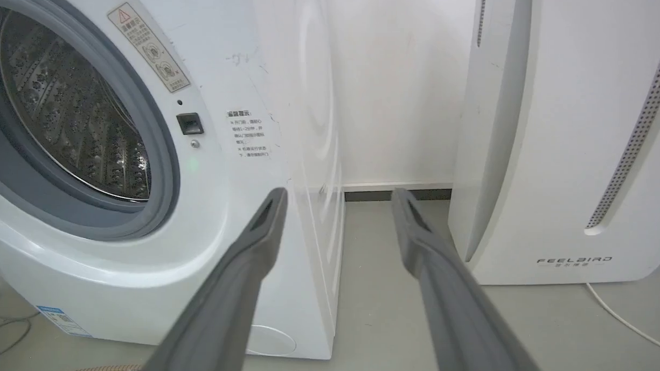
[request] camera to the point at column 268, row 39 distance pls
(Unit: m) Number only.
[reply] 0.220
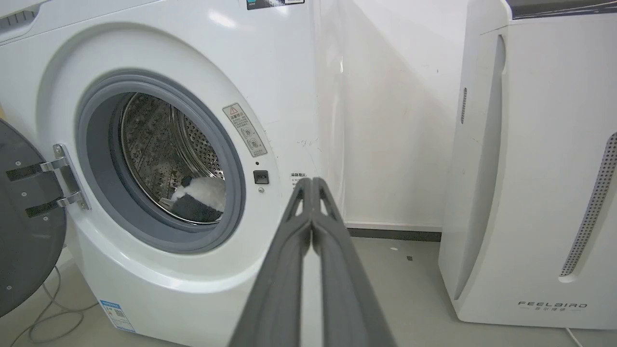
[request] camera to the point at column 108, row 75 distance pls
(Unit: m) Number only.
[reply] 0.365
